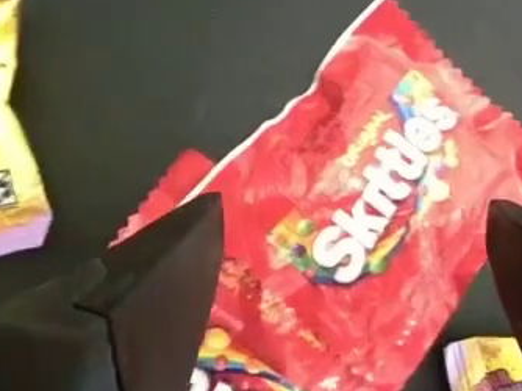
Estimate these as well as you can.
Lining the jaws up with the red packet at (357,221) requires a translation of 0 mm to the left and 12 mm down.
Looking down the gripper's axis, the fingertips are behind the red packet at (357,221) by 17 mm.
